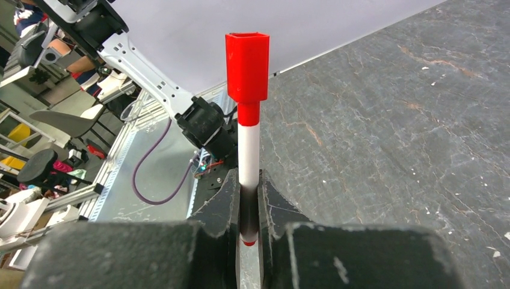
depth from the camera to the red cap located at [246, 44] ~8.8 centimetres
